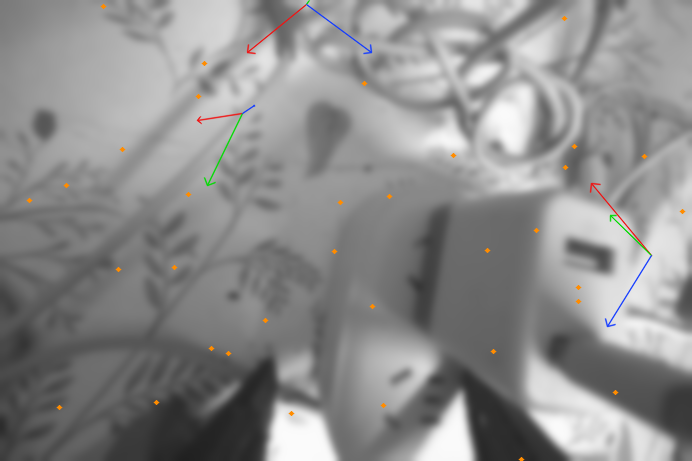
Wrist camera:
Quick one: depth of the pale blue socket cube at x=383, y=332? 8.9 cm
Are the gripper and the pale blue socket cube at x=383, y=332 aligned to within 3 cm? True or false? true
